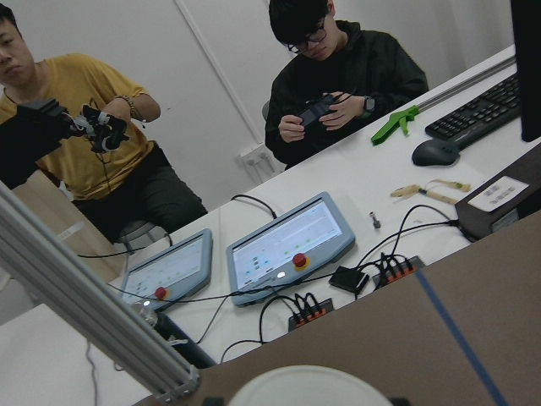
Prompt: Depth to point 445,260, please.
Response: 56.0 cm

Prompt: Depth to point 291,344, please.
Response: 57.8 cm

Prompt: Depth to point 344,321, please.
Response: 56.5 cm

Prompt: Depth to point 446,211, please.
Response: 77.2 cm

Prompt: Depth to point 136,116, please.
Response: 145.1 cm

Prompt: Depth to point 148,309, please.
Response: 63.1 cm

